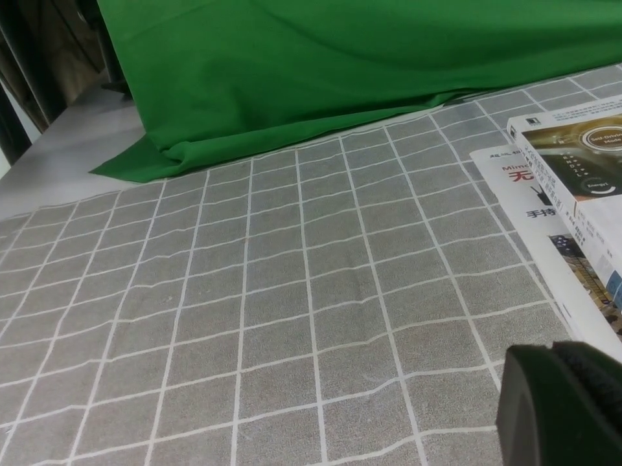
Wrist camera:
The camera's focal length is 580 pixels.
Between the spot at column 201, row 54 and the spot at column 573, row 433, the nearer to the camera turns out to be the spot at column 573, row 433.
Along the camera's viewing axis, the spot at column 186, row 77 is 659 millimetres out.
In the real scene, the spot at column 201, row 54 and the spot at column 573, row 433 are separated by 621 millimetres, point to point.
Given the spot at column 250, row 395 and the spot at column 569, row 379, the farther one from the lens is the spot at column 250, row 395.
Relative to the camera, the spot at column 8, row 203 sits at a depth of 705 millimetres.
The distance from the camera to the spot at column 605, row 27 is 597 millimetres.
